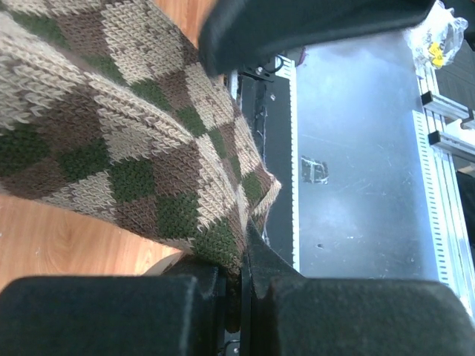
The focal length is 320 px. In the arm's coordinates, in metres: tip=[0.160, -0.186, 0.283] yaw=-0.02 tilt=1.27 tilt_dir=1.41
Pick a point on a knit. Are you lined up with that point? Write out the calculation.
Knit: pixel (79, 119)
Where the gripper would land if it went straight down: (237, 221)
Error right in the image ≈ -0.067 m
Error up in the image ≈ 0.002 m
Image right, in the arm's axes = (cos(yaw), sin(yaw)) = (cos(-0.02), sin(-0.02)) = (1.000, -0.020)
Image up, in the arm's axes = (-sin(yaw), cos(yaw)) = (0.020, 1.000)
Move = error right × image right + error up × image up = -0.067 × (1.000, -0.020) + 0.002 × (0.020, 1.000) = (-0.067, 0.003) m
New position = tip + move = (0.160, -0.186) + (-0.067, 0.003) = (0.093, -0.183) m
Distance to move = √((-0.067)² + 0.003²) = 0.067 m
Lined up (within 0.02 m)? 0.067 ≥ 0.02, so no
